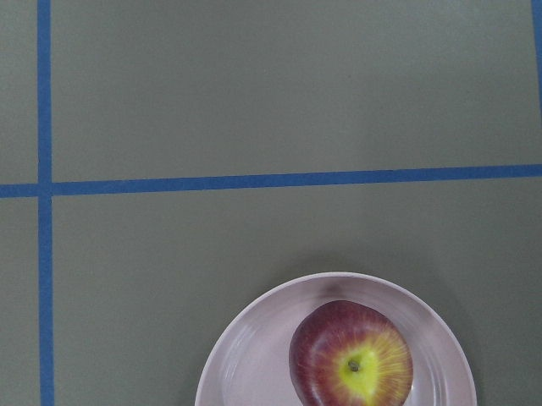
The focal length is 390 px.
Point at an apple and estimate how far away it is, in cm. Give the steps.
Position in the image: (351, 359)
Edge pixels: (289, 353), (409, 353)
Size in the image = 409 - 289 = 120 px
True size ~ 7.4 cm
Depth = focal length * true size / size in the image = 390 * 7.4 / 120 = 24.1 cm
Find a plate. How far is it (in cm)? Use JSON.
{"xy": [246, 370], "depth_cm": 29.2}
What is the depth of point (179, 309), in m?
0.300
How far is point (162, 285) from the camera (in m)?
0.300
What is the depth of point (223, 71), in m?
0.313
